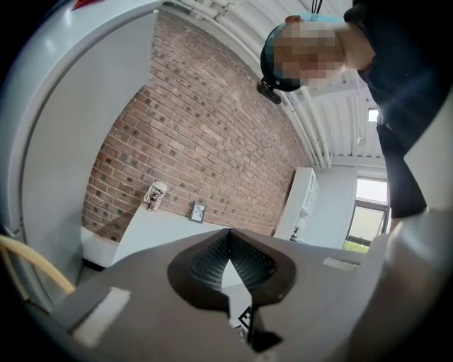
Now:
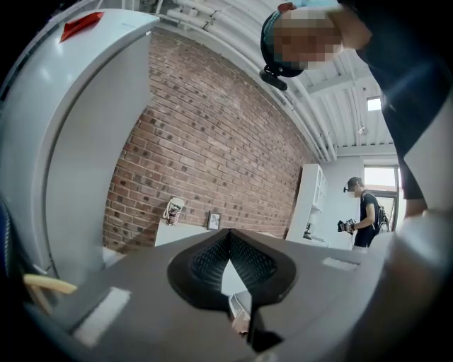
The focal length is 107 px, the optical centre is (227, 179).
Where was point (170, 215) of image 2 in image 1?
[151, 200]
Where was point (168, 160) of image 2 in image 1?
[157, 142]
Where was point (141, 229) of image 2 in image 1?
[121, 212]
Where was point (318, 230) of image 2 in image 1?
[305, 234]
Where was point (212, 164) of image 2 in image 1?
[203, 152]
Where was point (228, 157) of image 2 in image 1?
[220, 147]
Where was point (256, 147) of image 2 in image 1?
[251, 142]
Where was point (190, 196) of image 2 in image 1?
[175, 182]
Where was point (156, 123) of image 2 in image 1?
[150, 103]
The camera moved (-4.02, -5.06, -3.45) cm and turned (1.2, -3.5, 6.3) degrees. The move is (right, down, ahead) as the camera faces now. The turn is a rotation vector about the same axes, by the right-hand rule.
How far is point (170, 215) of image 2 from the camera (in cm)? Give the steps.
In image 1: (151, 200)
Lens distortion: too large to triangulate
Depth by eye ≈ 60.1 cm
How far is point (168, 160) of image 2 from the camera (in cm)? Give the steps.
In image 1: (157, 142)
Lens distortion: too large to triangulate
Depth by eye ≈ 67.6 cm
